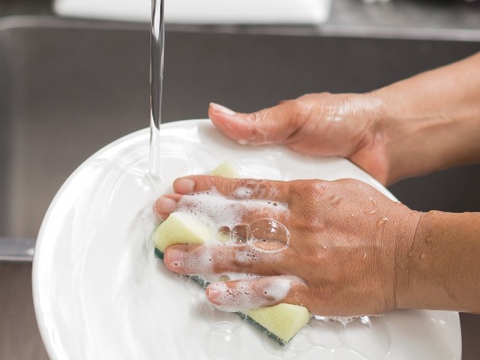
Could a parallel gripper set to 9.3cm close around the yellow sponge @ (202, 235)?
yes
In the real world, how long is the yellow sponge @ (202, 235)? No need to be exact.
10cm
